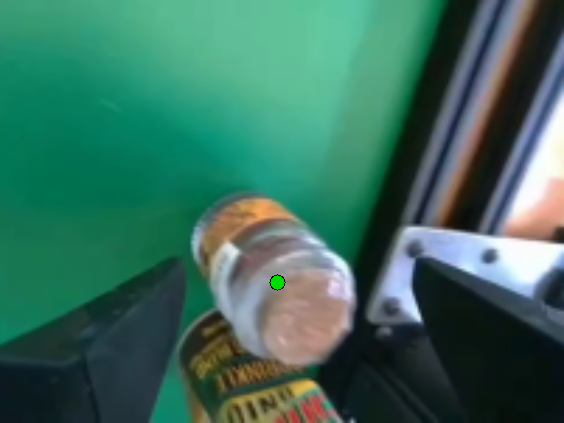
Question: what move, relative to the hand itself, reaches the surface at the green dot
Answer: 0.008 metres to the left; 0.003 metres down; 0.000 metres forward.

